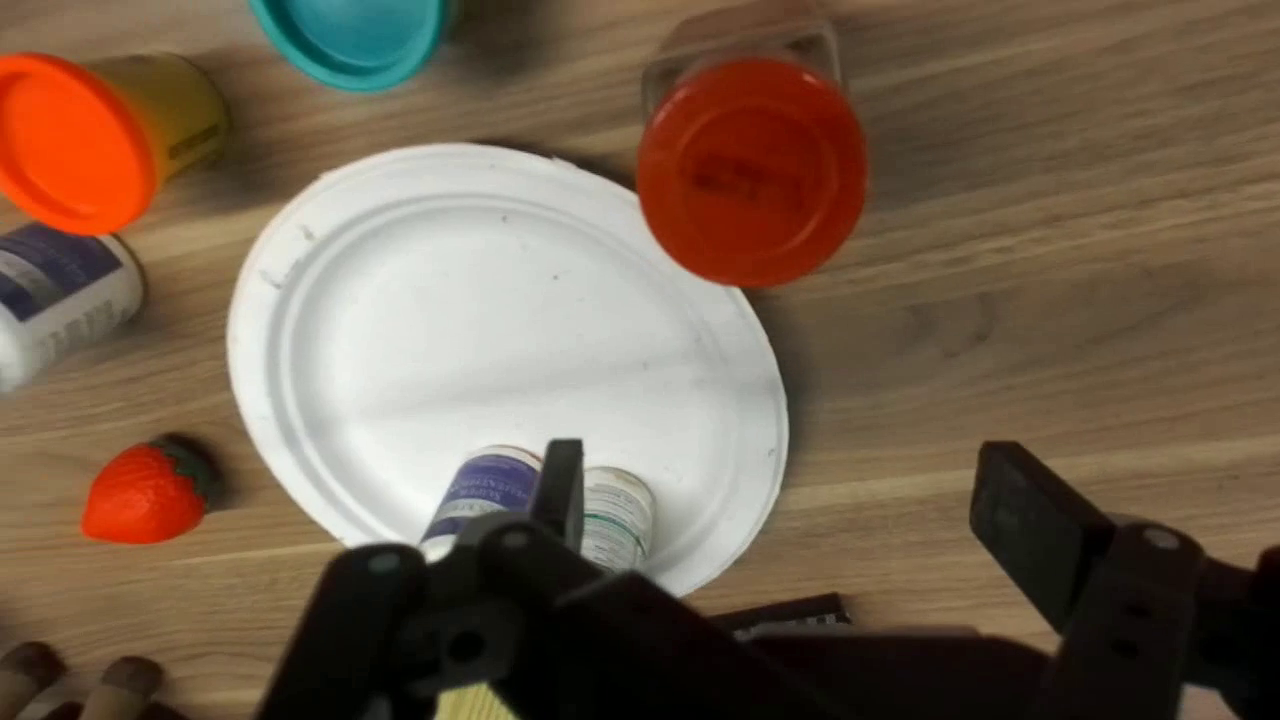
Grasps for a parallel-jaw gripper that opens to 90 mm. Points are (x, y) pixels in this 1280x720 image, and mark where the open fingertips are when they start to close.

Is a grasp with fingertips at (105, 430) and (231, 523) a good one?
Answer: Yes

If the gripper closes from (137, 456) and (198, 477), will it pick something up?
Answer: No

